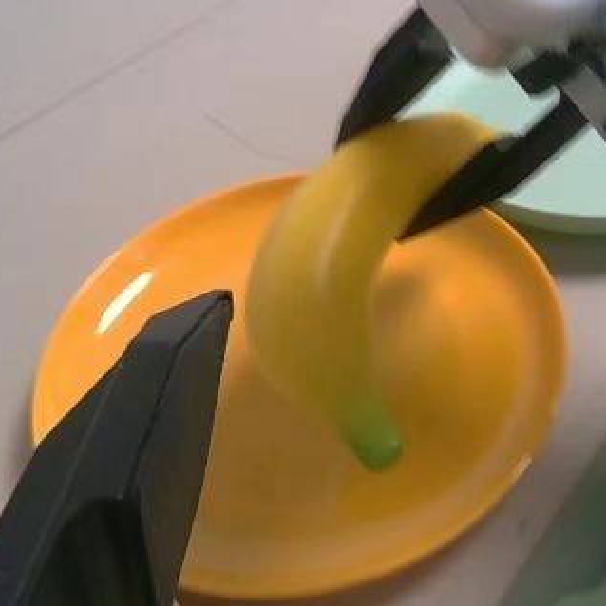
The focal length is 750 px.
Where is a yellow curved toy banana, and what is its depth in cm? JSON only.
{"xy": [329, 240], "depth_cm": 23.2}
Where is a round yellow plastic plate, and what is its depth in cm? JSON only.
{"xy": [295, 521], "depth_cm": 24.8}
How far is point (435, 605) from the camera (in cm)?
22.4
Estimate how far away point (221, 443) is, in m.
0.27
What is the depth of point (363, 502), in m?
0.25
